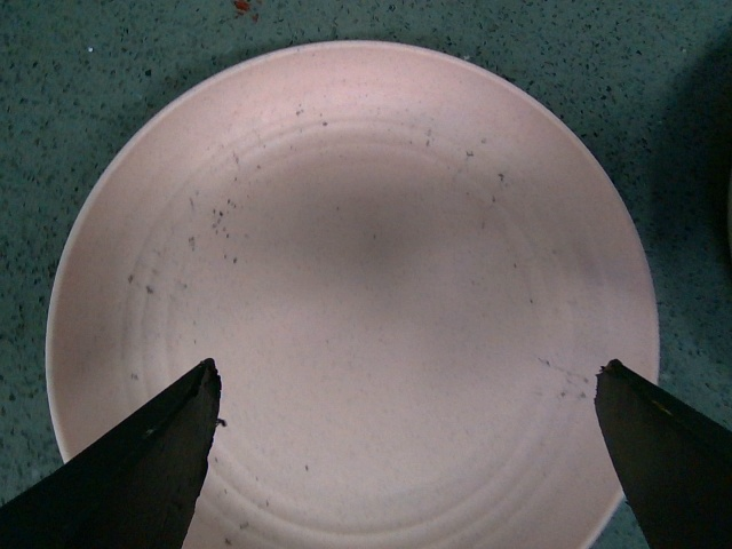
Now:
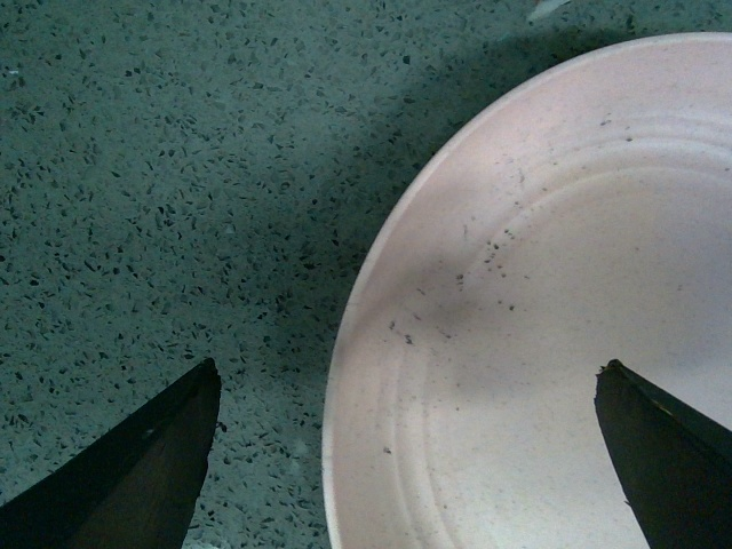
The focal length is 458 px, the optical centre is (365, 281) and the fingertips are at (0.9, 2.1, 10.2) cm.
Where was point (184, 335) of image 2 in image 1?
out of view
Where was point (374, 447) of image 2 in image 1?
[120, 373]
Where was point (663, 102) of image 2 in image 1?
[343, 93]
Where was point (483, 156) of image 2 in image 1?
[189, 142]
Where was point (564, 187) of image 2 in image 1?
[275, 164]
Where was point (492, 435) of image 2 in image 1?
[224, 360]
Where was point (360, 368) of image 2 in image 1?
[94, 310]
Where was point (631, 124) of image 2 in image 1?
[323, 112]
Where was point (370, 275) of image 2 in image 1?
[93, 235]
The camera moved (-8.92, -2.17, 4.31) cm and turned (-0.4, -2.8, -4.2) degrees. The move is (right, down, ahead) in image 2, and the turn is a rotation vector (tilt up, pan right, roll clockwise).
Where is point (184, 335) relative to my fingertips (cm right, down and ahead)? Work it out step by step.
Match in image 1: out of view, so can't triangulate
Estimated depth ≈ 13.9 cm
Right of the camera = (x − centre x) × depth ÷ focal length = (184 − 365) × 13.9 ÷ 458 = -5.5 cm
Down from the camera = (y − centre y) × depth ÷ focal length = (335 − 281) × 13.9 ÷ 458 = 1.6 cm
From the fingertips = (right, down, depth) − fingertips = (-5.5, 1.6, 13.9) − (0.9, 2.1, 10.2) = (-6.4, -0.5, 3.7) cm
Between the fingers? no
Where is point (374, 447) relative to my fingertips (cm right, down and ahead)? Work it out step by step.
Match in image 1: (120, 373)
Lens distortion: small
Without the rotation = (120, 373) rotated by (0.4, 2.8, 4.2) degrees = (143, 351)
Parallax in x = 143 − 374 = -231 px
Pixels from centre = 143 − 365 = -222 px
Depth = (focal length × move right − pixels from centre × move ahead) ÷ parallax = (458 × (-8.92) − (-222) × 4.31) ÷ (-231) = (-4085.36 − (-956.82)) ÷ (-231) = -3128.54 ÷ (-231) = 13.5 cm
Right of the camera = (x − centre x) × depth ÷ focal length = (374 − 365) × 13.5 ÷ 458 = 0.3 cm
Down from the camera = (y − centre y) × depth ÷ focal length = (447 − 281) × 13.5 ÷ 458 = 4.9 cm
From the fingertips = (right, down, depth) − fingertips = (0.3, 4.9, 13.5) − (0.9, 2.1, 10.2) = (-0.6, 2.8, 3.3) cm
Between the fingers? no
